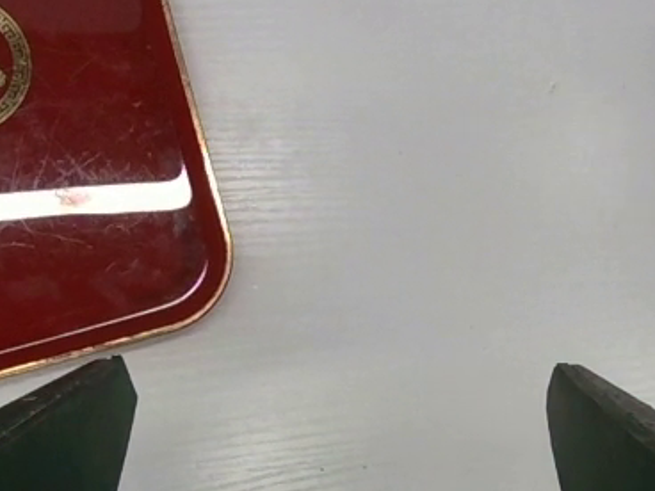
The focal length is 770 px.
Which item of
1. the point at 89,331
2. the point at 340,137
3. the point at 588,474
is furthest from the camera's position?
the point at 340,137

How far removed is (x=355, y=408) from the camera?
0.32 meters

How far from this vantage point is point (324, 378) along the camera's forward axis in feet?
1.05

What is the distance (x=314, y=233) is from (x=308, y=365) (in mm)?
55

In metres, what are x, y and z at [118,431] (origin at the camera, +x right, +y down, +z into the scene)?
(-0.038, 0.034, 0.142)

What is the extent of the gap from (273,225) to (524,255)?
0.11 metres

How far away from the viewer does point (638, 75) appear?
0.36m

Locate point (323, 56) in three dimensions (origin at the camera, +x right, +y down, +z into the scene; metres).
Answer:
(-0.001, -0.080, 0.331)

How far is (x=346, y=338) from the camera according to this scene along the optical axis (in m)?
0.32

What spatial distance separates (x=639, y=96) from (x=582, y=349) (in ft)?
0.40

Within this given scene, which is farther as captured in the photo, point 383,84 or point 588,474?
point 383,84

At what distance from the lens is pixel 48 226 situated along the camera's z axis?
0.997ft

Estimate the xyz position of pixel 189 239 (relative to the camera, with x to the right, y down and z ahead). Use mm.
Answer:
(-55, -2, 313)

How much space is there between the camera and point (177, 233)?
31.3 cm

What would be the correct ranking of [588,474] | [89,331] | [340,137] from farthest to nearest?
[340,137]
[89,331]
[588,474]

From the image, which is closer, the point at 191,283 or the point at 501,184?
the point at 191,283

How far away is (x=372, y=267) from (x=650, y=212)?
13.7 centimetres

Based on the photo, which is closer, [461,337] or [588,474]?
[588,474]

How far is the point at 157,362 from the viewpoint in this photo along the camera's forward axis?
30.9 cm

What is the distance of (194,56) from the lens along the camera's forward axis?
1.054 ft

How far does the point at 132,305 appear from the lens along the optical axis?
0.31 m

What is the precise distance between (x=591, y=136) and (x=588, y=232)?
0.04 m

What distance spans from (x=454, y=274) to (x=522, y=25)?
11.7 cm
